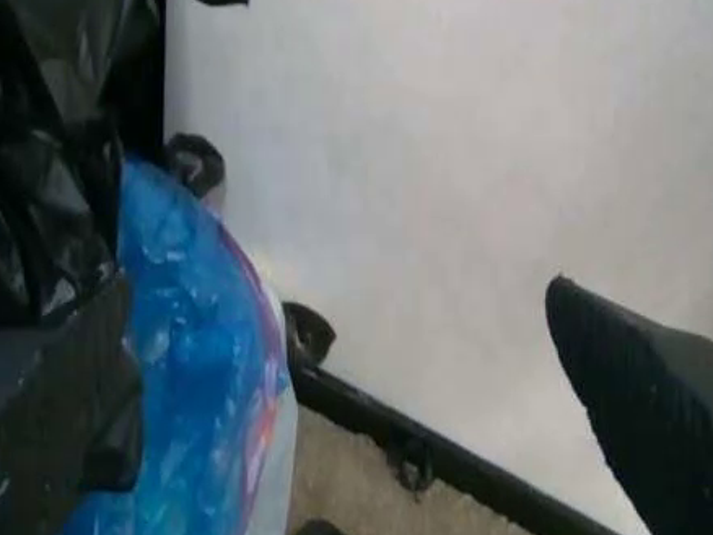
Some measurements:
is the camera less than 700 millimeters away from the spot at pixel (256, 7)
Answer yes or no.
yes
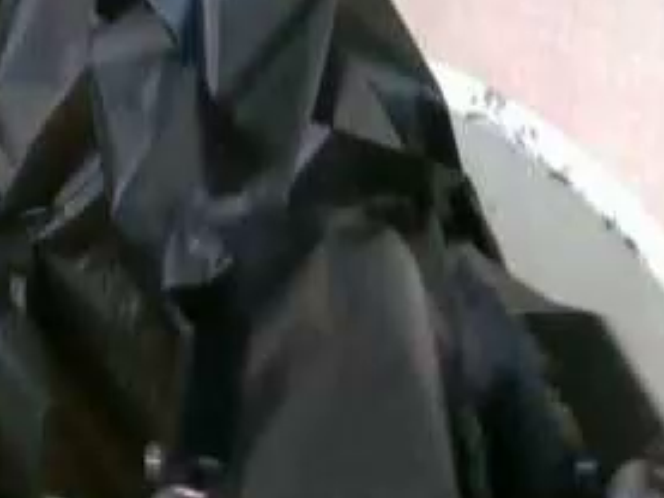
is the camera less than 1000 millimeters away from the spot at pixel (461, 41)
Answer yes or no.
yes
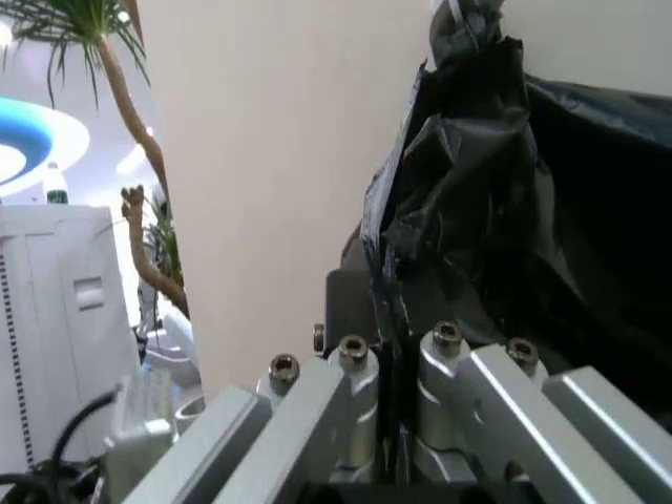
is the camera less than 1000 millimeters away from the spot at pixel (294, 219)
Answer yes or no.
yes
